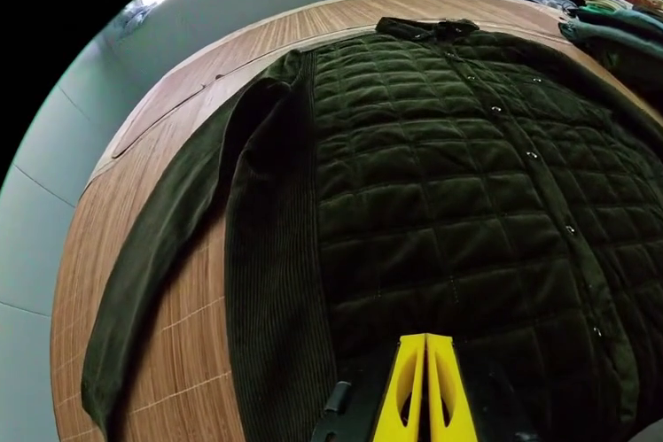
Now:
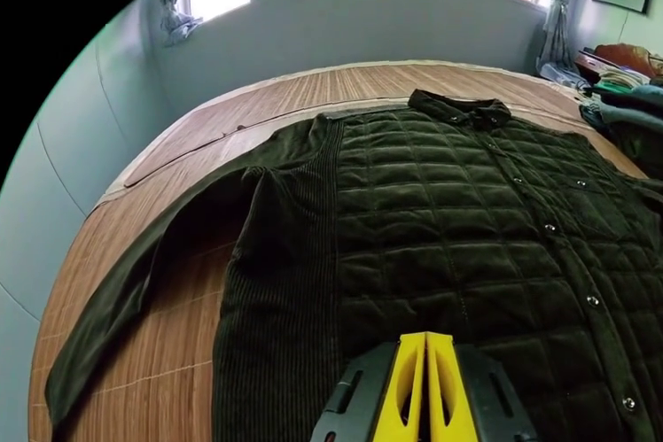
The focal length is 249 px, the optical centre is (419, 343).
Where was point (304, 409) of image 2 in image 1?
[296, 236]
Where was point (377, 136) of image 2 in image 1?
[346, 58]
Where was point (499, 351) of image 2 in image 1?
[442, 184]
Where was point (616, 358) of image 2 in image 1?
[555, 197]
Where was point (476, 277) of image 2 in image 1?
[425, 141]
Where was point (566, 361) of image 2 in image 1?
[503, 193]
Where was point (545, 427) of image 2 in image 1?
[483, 235]
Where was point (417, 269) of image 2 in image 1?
[378, 140]
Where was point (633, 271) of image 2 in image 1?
[582, 144]
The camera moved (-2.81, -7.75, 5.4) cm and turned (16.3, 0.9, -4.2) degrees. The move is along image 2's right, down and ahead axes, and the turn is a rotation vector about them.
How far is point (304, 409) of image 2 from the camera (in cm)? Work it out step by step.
Same point in image 1: (296, 236)
Lens distortion: too large to triangulate
Depth ~ 13.2 cm
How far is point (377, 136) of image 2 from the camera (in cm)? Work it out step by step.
Same point in image 1: (346, 58)
Lens distortion: too large to triangulate
Depth ~ 25.8 cm
